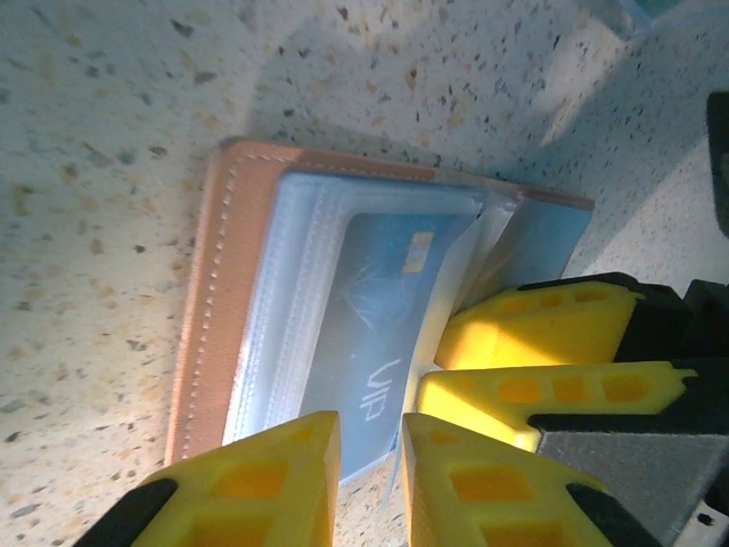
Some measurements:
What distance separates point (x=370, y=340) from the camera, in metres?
~0.128 m

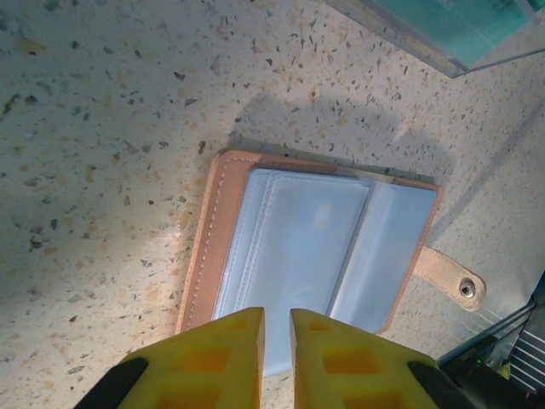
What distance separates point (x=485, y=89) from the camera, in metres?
~0.203 m

